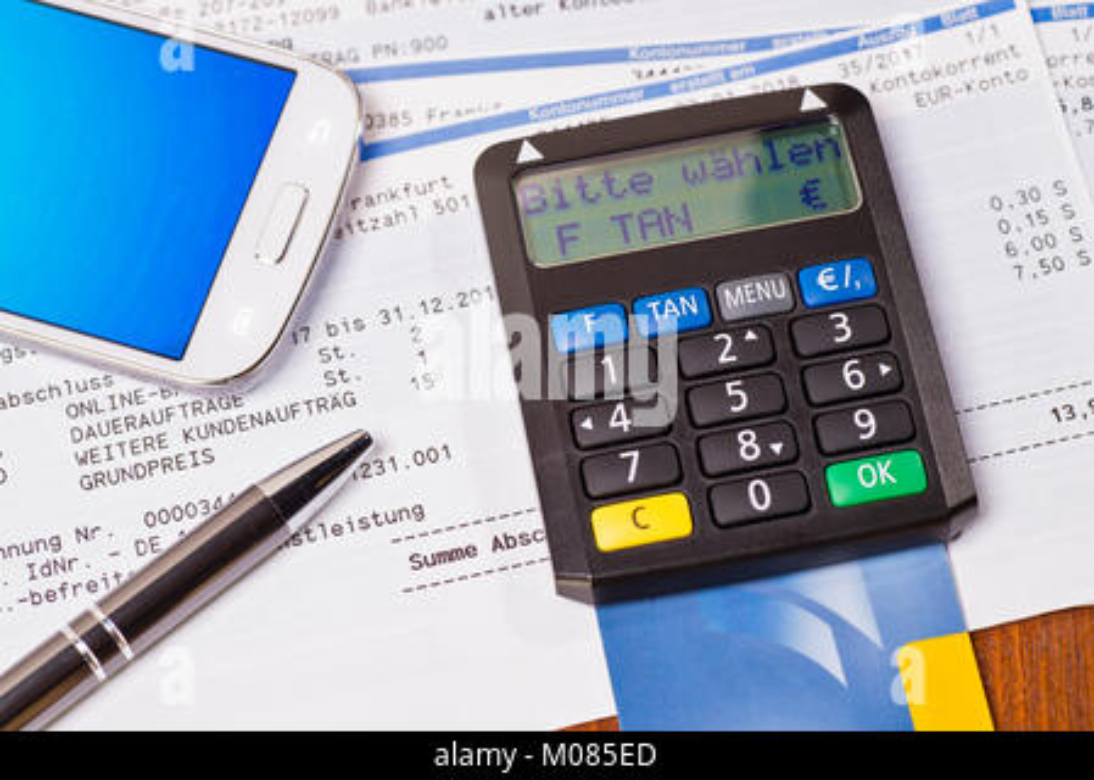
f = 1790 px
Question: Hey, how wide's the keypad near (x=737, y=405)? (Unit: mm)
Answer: 51

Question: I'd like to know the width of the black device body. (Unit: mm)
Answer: 64

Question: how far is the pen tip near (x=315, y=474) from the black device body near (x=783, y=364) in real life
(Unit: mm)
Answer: 74

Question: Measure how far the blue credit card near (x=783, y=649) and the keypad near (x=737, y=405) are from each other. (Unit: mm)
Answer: 38

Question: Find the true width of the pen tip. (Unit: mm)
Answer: 7

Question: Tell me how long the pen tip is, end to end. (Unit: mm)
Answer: 18

